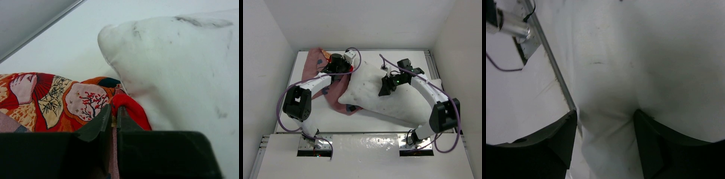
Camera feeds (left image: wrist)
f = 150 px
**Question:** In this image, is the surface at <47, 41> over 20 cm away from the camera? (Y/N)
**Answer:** Y.

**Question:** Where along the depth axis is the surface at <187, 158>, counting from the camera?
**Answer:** 2.9 cm.

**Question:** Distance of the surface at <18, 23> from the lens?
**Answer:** 36.8 cm.

